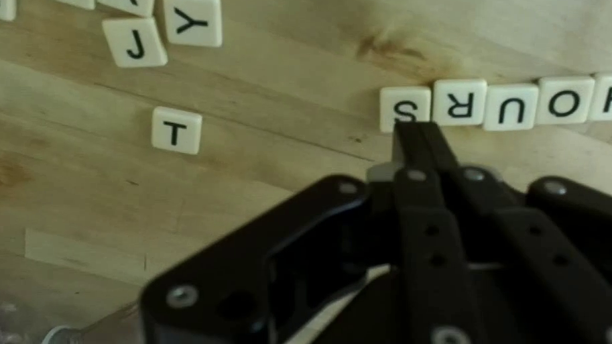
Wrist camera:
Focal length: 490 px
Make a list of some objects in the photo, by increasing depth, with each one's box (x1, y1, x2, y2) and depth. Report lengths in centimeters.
white letter tile: [536, 76, 595, 125]; 17.5 cm
white letter tile: [103, 18, 168, 68]; 17.5 cm
white letter tile: [483, 84, 539, 131]; 17.8 cm
white letter tile: [432, 79, 487, 126]; 17.9 cm
white letter tile: [151, 107, 202, 155]; 19.5 cm

